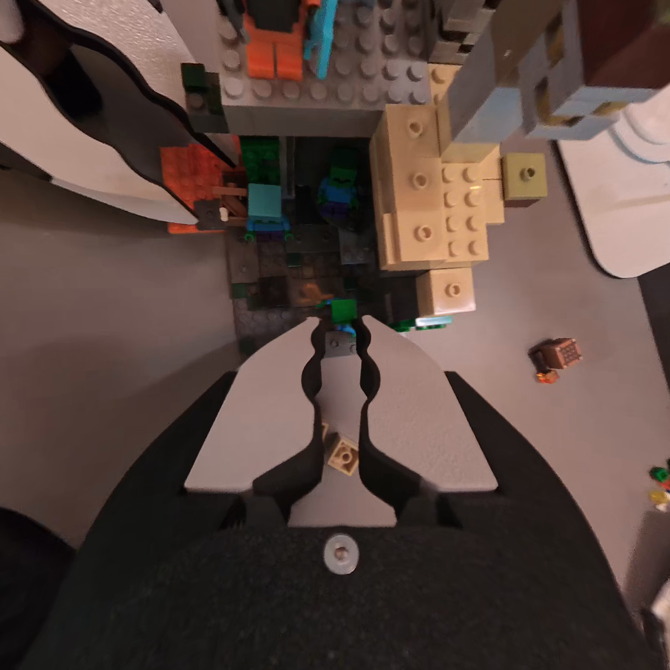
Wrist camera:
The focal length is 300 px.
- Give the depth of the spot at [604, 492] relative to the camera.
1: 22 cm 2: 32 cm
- 1: 22 cm
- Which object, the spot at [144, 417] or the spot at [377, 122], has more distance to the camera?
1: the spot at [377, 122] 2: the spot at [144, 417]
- 2: the spot at [144, 417]
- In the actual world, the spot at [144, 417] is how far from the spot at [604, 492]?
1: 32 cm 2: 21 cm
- 1: 32 cm
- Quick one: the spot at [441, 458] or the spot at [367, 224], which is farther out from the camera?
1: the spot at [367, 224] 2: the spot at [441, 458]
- 1: the spot at [367, 224]
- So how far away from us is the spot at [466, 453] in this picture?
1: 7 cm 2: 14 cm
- 1: 7 cm
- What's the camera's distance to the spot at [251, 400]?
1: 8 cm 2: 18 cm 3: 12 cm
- 1: 8 cm
